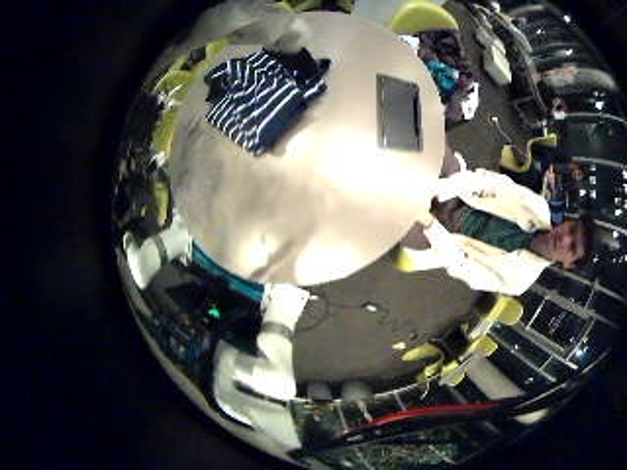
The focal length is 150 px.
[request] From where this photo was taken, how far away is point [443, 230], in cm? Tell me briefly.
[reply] In this image, the depth of point [443, 230] is roughly 60.5 cm.
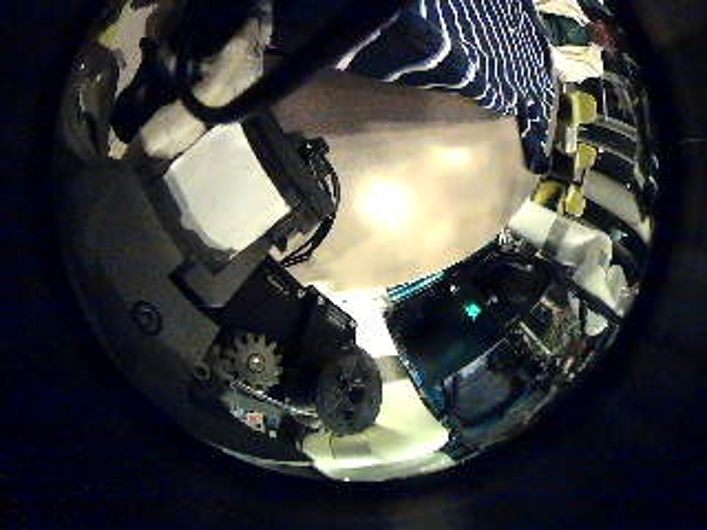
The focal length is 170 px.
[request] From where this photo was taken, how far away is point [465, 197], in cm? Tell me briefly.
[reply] In this image, the depth of point [465, 197] is roughly 17.0 cm.
